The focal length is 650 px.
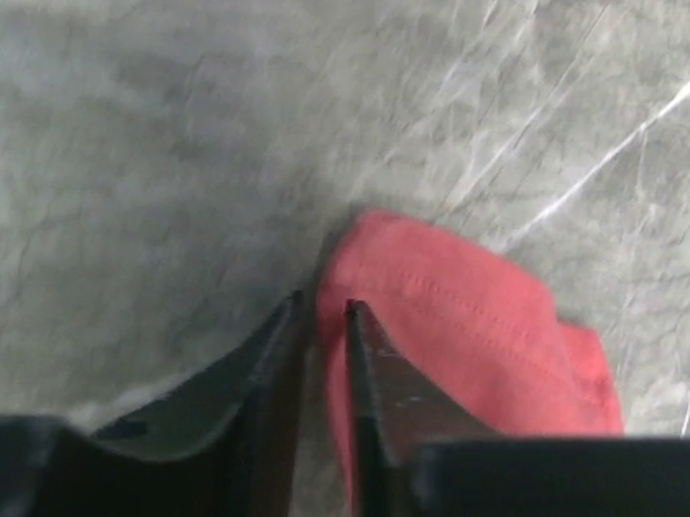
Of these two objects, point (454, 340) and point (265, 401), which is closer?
point (265, 401)

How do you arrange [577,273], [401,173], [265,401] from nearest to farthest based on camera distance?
[265,401], [401,173], [577,273]

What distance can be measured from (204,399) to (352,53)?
88mm

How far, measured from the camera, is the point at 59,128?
12.4 centimetres

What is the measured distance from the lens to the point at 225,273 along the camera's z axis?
0.475ft

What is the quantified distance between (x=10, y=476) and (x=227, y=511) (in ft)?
0.184

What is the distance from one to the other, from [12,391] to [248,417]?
0.208 feet

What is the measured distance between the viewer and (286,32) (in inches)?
5.36

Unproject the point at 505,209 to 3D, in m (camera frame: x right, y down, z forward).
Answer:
(0.043, -0.013, 0.172)

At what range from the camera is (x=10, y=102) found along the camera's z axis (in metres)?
0.119

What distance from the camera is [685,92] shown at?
0.618ft

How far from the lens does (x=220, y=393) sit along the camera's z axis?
0.296 ft

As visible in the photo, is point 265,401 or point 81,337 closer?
point 265,401

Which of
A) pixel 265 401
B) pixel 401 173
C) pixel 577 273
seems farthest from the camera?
pixel 577 273

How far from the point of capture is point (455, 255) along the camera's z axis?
0.521ft

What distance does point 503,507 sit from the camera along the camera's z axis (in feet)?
0.121

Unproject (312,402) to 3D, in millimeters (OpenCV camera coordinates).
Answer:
(-8, 36, 161)

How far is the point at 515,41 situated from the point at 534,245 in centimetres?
5.6

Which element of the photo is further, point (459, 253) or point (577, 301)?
point (577, 301)

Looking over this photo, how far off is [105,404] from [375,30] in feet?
0.336

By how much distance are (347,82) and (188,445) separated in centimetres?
9.7

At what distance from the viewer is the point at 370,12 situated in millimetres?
143

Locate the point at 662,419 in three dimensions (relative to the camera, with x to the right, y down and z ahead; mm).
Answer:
(110, 56, 223)
